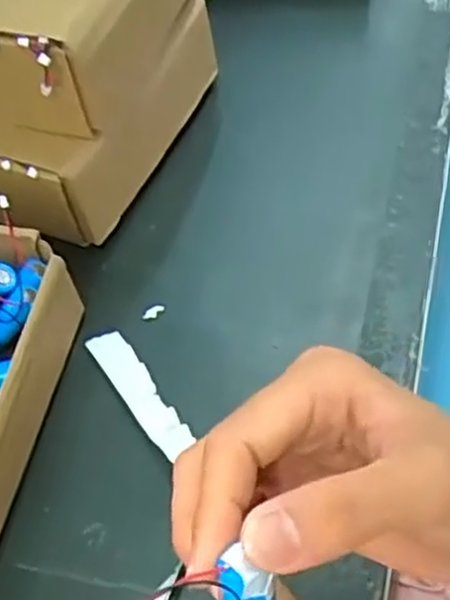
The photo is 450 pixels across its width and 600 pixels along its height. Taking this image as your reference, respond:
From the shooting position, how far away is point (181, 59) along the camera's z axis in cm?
46.7

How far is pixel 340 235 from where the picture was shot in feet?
1.450

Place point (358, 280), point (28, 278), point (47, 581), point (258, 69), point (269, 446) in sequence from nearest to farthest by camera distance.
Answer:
point (269, 446), point (47, 581), point (28, 278), point (358, 280), point (258, 69)

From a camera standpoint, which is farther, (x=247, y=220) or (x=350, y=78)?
(x=350, y=78)

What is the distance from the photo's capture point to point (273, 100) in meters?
0.522

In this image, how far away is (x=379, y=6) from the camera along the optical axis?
59.5 centimetres

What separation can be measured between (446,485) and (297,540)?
0.041 meters

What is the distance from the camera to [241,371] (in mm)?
386

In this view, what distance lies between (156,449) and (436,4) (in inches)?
15.43

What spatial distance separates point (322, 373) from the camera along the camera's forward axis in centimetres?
21.9

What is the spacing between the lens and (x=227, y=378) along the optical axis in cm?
38.3

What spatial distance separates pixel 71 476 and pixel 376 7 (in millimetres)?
432

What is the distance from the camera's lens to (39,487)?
0.346m

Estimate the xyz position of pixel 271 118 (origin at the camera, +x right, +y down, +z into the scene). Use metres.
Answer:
(0.031, -0.119, 0.516)

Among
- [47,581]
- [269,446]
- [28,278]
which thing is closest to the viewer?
[269,446]

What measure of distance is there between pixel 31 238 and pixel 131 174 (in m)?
0.090

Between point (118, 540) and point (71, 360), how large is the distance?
0.102 metres

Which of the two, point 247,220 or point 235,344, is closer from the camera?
point 235,344

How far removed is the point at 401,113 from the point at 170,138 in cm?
14.9

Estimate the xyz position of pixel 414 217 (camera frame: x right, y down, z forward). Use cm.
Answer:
(11.0, -4.7, 44.0)

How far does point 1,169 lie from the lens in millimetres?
397

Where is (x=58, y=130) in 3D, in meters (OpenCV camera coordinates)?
(-0.085, -0.086, 0.404)

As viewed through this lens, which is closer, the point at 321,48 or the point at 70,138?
the point at 70,138
